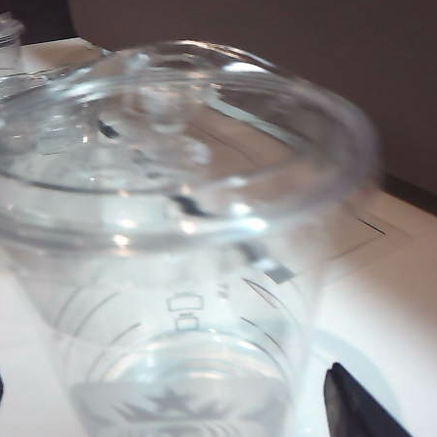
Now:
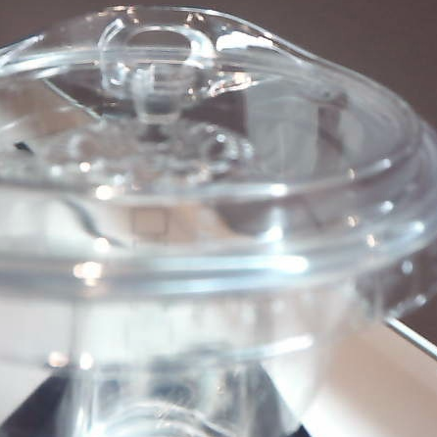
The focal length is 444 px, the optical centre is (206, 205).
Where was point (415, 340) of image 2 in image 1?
out of view
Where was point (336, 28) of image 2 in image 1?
out of view
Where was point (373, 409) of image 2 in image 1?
out of view
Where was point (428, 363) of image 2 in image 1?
out of view
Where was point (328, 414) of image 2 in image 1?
out of view
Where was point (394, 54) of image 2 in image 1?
out of view
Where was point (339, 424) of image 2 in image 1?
out of view
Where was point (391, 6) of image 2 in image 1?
out of view
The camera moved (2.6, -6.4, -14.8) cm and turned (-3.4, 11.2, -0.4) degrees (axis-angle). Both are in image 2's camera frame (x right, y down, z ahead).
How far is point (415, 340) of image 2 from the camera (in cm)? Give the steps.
Match in image 1: out of view, so can't triangulate
Depth by eye ≈ 41.0 cm
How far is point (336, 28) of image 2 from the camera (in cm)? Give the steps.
Match in image 1: out of view, so can't triangulate
Depth by eye ≈ 33.2 cm
